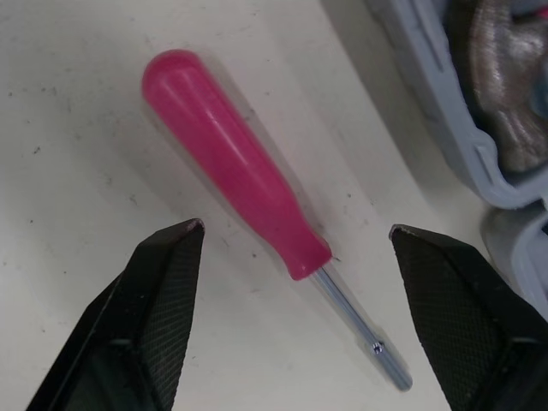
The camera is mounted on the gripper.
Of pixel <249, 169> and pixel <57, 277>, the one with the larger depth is pixel <57, 277>.
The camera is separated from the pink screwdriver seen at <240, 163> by 10.4 centimeters.
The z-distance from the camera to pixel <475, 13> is 9.0 centimeters.
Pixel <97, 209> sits 11.8 centimeters from the camera.
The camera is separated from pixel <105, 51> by 10.2 centimeters.
